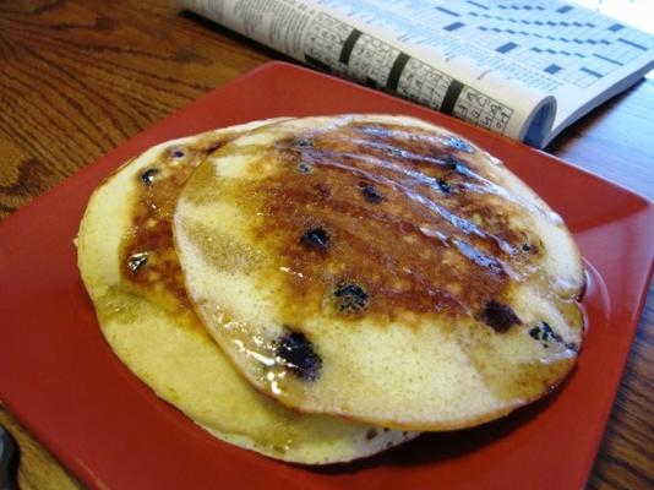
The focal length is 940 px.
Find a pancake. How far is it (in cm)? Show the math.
Pixel: (380, 273)
Opposite edges: (178, 207), (578, 336)
Size in the image = sqrt((578 - 178)^2 + (336 - 207)^2) = 420 px
True size: about 14.0 cm
Depth = focal length * true size / size in the image = 940 * 14.0 / 420 = 31.3 cm
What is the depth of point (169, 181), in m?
0.346
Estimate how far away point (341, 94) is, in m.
0.421
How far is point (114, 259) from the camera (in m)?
0.329
